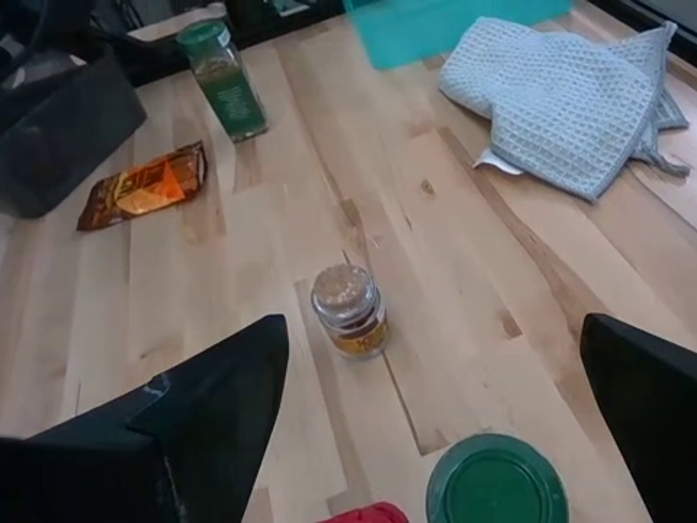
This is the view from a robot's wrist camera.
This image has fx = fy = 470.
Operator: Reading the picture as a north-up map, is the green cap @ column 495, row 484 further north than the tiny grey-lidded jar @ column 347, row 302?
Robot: no
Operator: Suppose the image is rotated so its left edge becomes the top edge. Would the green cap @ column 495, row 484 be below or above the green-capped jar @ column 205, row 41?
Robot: below
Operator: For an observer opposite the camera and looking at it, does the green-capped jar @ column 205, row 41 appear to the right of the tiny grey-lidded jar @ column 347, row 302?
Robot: yes
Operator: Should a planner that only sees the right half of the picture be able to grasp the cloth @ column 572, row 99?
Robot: yes
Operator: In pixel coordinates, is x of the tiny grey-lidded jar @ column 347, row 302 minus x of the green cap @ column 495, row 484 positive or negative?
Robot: negative
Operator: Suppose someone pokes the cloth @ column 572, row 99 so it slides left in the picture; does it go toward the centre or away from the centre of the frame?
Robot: toward the centre
